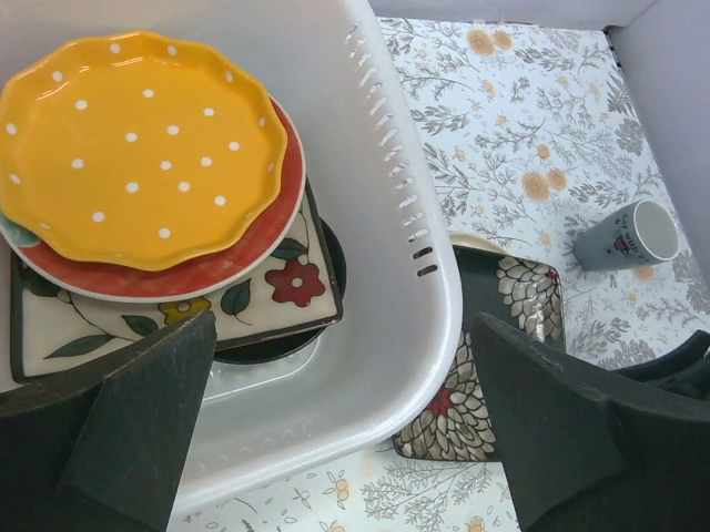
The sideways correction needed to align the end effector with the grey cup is 29.4 centimeters right.
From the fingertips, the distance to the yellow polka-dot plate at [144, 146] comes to 24.2 centimeters.
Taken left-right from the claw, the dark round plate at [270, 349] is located 5.3 centimeters left.
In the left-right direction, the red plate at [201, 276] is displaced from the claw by 9.6 centimeters left.
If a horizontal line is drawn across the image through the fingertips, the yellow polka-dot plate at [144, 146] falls above it.
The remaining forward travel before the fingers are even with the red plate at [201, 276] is 10.0 centimeters.
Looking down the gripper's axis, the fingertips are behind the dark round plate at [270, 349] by 7.3 centimeters.
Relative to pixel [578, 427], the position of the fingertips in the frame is higher.
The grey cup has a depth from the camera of 43.5 centimeters.
